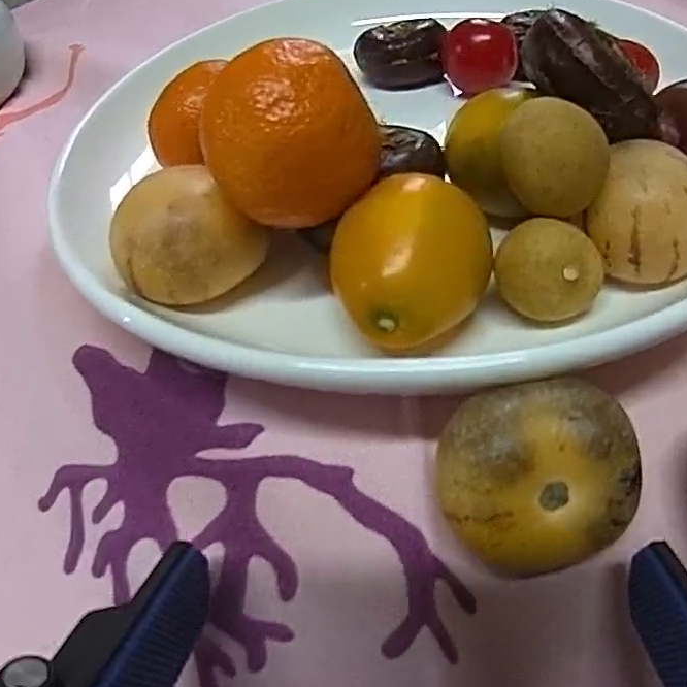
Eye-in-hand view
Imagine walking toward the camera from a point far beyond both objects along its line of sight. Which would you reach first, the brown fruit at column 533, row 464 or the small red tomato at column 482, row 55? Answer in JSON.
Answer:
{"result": "the small red tomato"}
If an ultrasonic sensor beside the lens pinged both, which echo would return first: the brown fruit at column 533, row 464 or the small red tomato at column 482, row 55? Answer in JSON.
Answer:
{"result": "the brown fruit"}
